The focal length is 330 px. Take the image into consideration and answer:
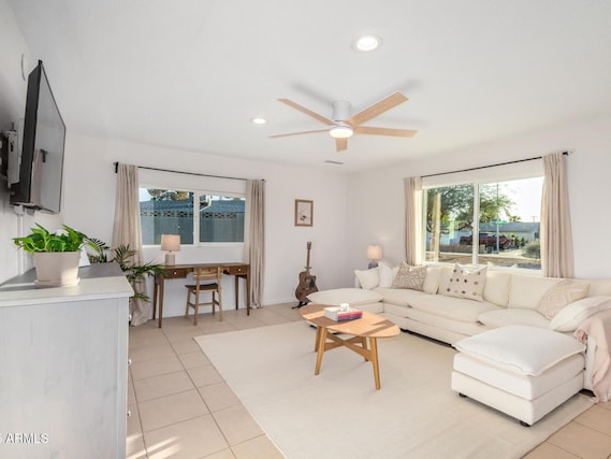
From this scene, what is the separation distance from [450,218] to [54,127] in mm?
4779

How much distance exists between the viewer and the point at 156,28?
2.02 m

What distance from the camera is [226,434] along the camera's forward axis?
2166mm

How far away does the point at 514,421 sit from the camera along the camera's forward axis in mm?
2266

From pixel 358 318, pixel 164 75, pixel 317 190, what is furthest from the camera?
pixel 317 190

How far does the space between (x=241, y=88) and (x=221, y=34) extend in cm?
76

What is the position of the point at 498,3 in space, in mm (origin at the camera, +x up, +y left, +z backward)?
(1187, -1019, -1692)

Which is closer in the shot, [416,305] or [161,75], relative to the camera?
[161,75]

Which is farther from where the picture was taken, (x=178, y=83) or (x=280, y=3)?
(x=178, y=83)

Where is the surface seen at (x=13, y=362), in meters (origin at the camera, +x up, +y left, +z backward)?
(-0.50, 1.09, -1.26)

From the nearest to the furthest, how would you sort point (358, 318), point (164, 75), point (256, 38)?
point (256, 38) → point (164, 75) → point (358, 318)

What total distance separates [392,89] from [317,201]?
3.82 metres

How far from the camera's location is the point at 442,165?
16.2ft

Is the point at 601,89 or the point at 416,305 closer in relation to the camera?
the point at 601,89

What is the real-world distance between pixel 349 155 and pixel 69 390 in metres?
4.52

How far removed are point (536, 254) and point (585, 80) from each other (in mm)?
2161

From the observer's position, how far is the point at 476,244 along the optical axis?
4.60 metres

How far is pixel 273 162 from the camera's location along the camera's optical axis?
5881 millimetres

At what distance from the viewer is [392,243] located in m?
5.74

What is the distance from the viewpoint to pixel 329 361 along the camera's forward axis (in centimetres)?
337

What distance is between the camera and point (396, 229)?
18.5 ft

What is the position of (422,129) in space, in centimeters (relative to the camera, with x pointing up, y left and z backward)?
(116, -136, -377)

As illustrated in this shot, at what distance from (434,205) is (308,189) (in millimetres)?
2346
